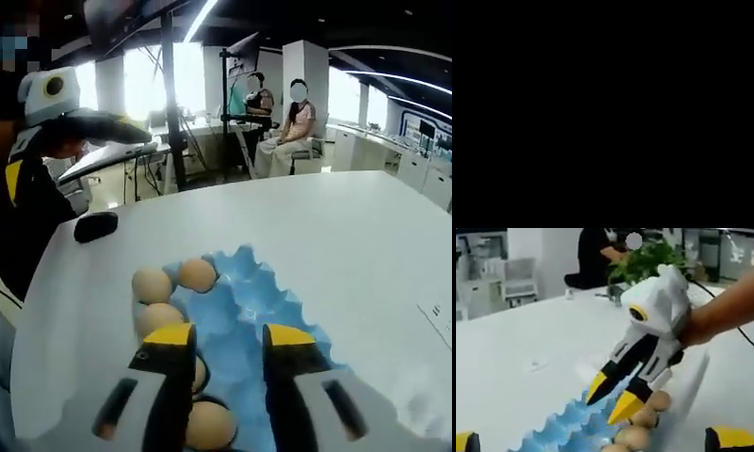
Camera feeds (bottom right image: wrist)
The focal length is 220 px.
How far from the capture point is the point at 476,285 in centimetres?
226.0

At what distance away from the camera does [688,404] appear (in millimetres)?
386

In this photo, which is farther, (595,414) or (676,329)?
(595,414)

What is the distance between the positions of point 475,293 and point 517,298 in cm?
62.9

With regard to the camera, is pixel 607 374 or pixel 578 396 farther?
pixel 578 396

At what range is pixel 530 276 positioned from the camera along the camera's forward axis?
2.904 meters

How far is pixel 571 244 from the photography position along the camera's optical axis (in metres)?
3.448

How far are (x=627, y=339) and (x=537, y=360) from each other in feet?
1.042

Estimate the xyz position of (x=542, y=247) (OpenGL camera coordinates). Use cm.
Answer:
(-94.3, 140.5, -308.2)

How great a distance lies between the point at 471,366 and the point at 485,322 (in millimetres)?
397

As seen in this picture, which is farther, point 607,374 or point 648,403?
point 648,403

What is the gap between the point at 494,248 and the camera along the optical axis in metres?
5.438

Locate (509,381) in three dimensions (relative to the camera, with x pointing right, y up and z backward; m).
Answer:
(-0.207, -0.093, -0.452)

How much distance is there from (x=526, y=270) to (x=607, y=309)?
7.362ft

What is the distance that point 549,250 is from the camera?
10.432 feet

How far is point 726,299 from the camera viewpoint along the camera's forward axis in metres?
0.267

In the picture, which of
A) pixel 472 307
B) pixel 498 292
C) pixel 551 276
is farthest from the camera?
pixel 551 276

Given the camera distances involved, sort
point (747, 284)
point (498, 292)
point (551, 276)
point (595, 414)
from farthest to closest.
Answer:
1. point (551, 276)
2. point (498, 292)
3. point (595, 414)
4. point (747, 284)

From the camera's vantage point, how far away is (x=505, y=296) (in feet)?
8.575

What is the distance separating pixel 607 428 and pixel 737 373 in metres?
0.365

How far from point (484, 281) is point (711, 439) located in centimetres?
285.9

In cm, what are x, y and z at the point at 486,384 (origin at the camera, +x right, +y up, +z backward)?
(-25.7, -10.1, -43.2)

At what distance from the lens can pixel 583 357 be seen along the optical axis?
0.569 meters
